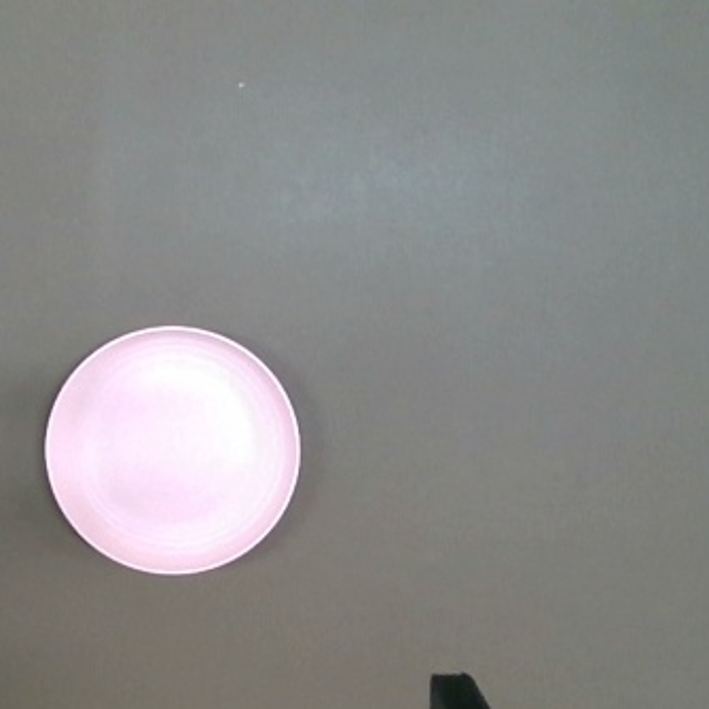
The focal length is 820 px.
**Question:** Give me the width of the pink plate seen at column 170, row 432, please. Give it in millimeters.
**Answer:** approximately 195mm

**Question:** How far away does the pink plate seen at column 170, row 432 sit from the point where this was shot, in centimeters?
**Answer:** approximately 64.8cm

